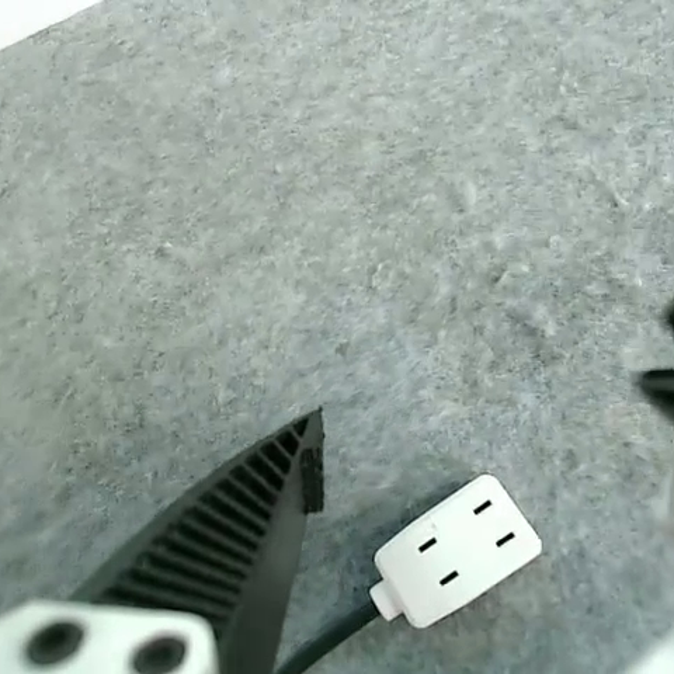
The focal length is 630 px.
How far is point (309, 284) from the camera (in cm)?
27.3
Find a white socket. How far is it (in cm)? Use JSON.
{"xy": [458, 552], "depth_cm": 20.1}
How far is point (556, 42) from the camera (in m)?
0.305
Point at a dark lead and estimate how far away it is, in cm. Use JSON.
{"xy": [333, 638], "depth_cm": 21.3}
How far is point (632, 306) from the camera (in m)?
0.242
